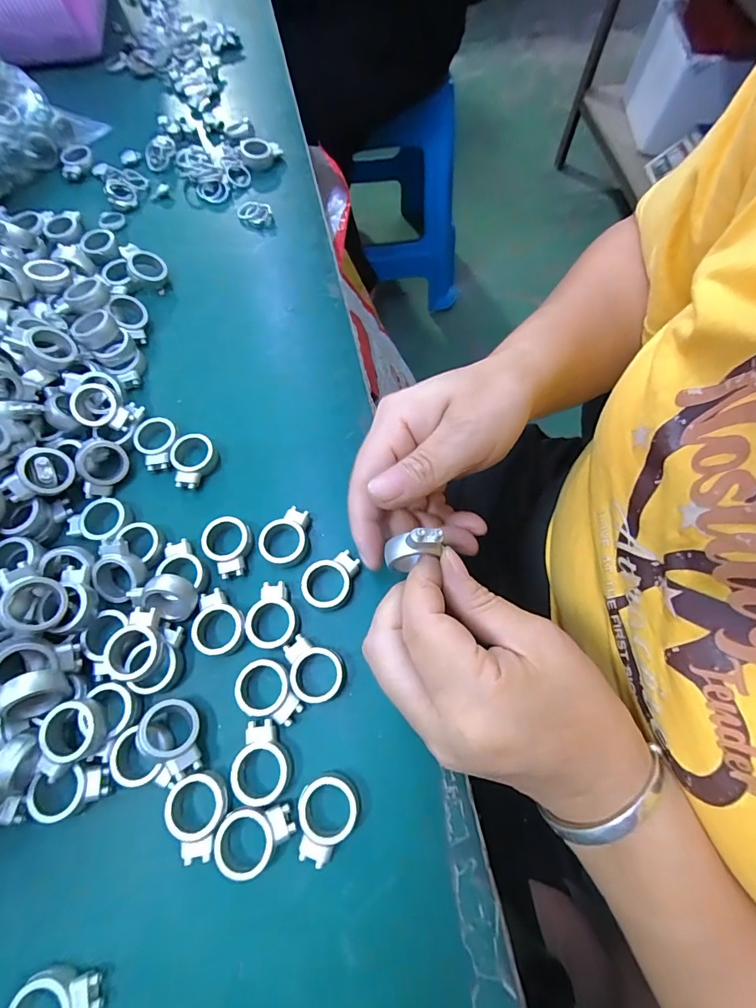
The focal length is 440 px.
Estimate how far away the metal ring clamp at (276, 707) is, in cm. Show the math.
Opposite edges: (235, 700), (299, 700)
Actual size ≈ 3.1 cm
Apparent size = 299 - 235 = 64 px
Depth = focal length · actual size / apparent size = 440 · 3.1 / 64 = 21.3 cm
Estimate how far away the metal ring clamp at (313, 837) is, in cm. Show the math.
Opposite edges: (321, 777), (323, 867)
Actual size ≈ 4.0 cm
Apparent size = √((323 - 321)² + (867 - 777)²) = 90 px
Depth = focal length · actual size / apparent size = 440 · 4.0 / 90 = 19.6 cm
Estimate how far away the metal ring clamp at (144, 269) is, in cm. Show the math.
Opposite edges: (120, 254), (168, 273)
Actual size ≈ 3.8 cm
Apparent size = √((168 - 120)² + (273 - 254)²) = 52 px
Depth = focal length · actual size / apparent size = 440 · 3.8 / 52 = 32.2 cm
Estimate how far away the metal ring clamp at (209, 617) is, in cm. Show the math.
Opposite edges: (217, 588), (217, 656)
Actual size ≈ 3.5 cm
Apparent size = 656 - 588 = 68 px
Depth = focal length · actual size / apparent size = 440 · 3.5 / 68 = 22.6 cm
